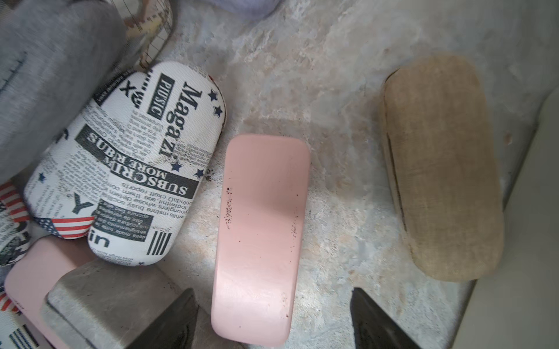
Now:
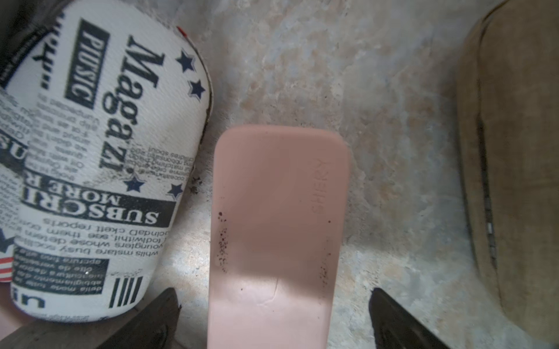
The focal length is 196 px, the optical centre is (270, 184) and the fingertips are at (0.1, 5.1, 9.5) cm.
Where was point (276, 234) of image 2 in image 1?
[263, 200]
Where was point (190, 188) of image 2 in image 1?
[206, 177]
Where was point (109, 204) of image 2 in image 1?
[160, 177]
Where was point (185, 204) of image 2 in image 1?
[201, 188]
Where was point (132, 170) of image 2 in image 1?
[176, 157]
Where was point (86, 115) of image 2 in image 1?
[157, 123]
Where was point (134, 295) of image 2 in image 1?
[163, 248]
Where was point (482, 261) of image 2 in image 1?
[402, 230]
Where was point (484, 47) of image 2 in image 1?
[386, 94]
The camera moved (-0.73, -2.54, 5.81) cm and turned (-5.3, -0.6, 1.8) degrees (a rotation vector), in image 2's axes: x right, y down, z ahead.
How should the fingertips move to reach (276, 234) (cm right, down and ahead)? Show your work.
Same point in image 1: (263, 200)
Lens distortion: small
Corrected for the turn = (263, 200) rotated by (5.3, 0.6, -1.8) degrees = (265, 182)
Parallax in y = 182 - 234 = -52 px
Pixels from centre = 182 - 184 = -2 px
Depth = (focal length * move down - pixels from centre * move ahead) / parallax = (196 * (-2.54) - (-2) * 5.81) / (-52) = (-497.84 - (-11.62)) / (-52) = -486.22 / (-52) = 9.4 cm
Right of the camera ≈ 0.3 cm
Down from the camera ≈ 2.2 cm
Offset = (right, down, depth) - fingertips = (0.3, 2.2, 9.4) - (0.1, 5.1, 9.5) = (0.2, -2.9, -0.1) cm
Between the fingers? no
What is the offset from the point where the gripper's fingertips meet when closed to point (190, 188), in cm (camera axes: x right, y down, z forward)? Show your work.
Same point in image 1: (206, 177)
Lens distortion: small
Corrected for the turn = (206, 177) rotated by (5.3, 0.6, -1.8) degrees = (207, 161)
Parallax in y = 161 - 188 = -27 px
Pixels from centre = 161 - 184 = -23 px
Depth = (focal length * move down - pixels from centre * move ahead) / parallax = (196 * (-2.54) - (-23) * 5.81) / (-27) = (-497.84 - (-133.63)) / (-27) = -364.21 / (-27) = 13.5 cm
Right of the camera = (x - centre x) * depth / focal length = (190 - 270) * 13.5 / 196 = -5.5 cm
Down from the camera = (y - centre y) * depth / focal length = (188 - 184) * 13.5 / 196 = 0.3 cm
Offset = (right, down, depth) - fingertips = (-5.5, 0.3, 13.5) - (0.1, 5.1, 9.5) = (-5.6, -4.8, 4.0) cm
Between the fingers? no
